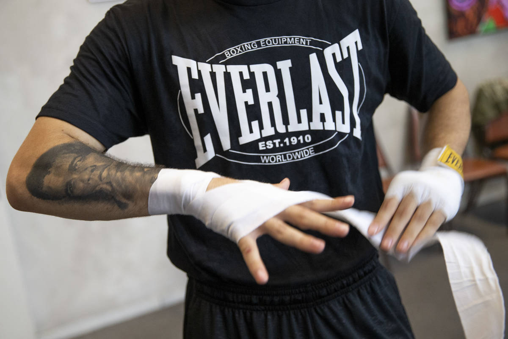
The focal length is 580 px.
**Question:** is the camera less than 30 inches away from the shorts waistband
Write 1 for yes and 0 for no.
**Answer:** 0

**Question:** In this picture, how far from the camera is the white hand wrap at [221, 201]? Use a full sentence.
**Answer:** Looking through the camera, the white hand wrap at [221, 201] is about 30.2 inches away.

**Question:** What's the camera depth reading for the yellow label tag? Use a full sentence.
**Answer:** The yellow label tag lies at roughly 39.4 inches from the camera.

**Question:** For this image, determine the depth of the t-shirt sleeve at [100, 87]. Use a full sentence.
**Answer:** From the viewpoint of this photo, the t-shirt sleeve at [100, 87] is 34.7 inches away.

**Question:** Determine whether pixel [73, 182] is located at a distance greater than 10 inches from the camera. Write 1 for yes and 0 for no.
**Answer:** 1

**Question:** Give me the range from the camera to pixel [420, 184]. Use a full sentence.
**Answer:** The camera depth at pixel [420, 184] is 35.9 inches.

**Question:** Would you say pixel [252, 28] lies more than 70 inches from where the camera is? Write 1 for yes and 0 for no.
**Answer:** 0

